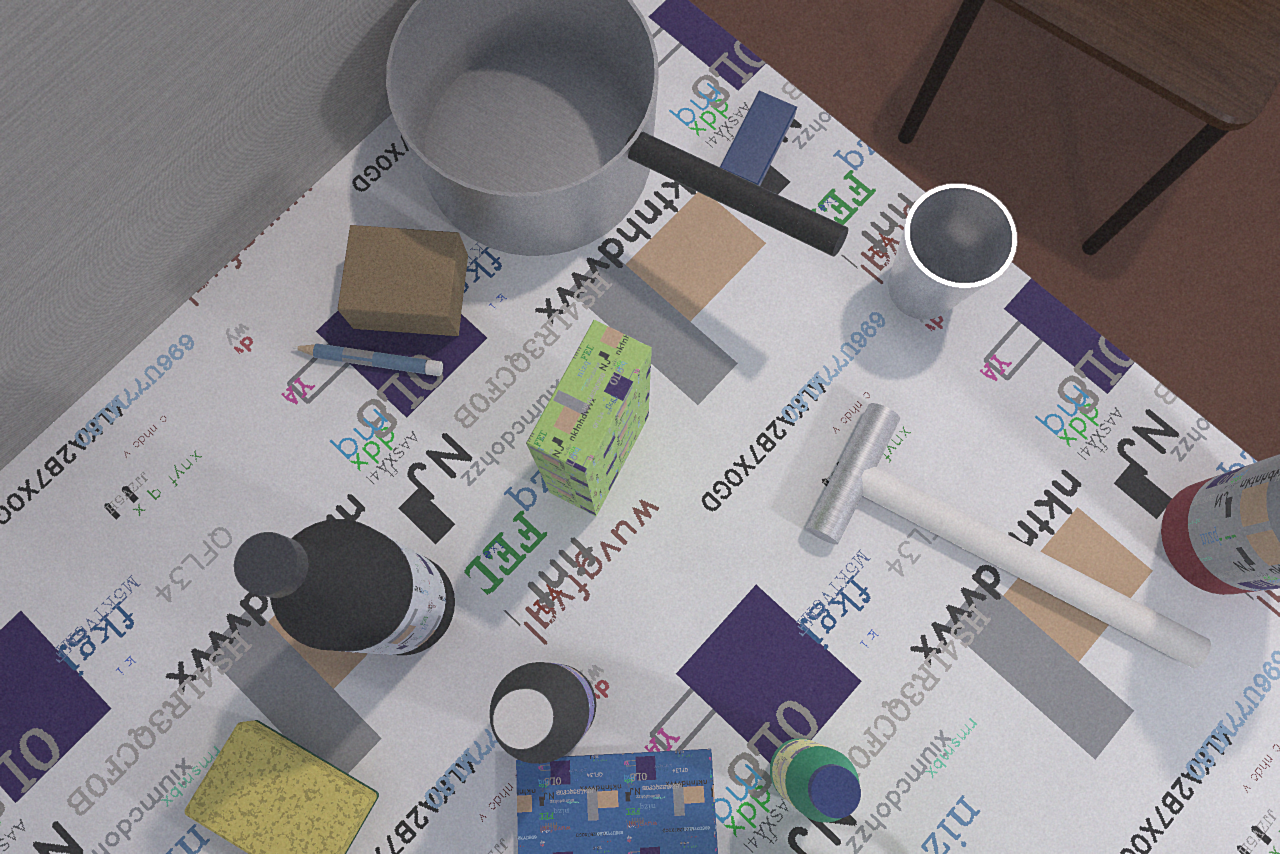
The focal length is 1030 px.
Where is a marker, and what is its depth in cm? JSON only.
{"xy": [372, 359], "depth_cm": 81.5}
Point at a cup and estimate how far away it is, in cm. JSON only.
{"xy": [950, 249], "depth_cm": 82.2}
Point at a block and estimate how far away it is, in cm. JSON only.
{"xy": [759, 137], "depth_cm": 85.2}
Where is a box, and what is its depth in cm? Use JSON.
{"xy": [593, 417], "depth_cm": 63.0}
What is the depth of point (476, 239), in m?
0.845
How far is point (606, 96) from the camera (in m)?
0.877
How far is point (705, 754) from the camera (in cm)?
74.8
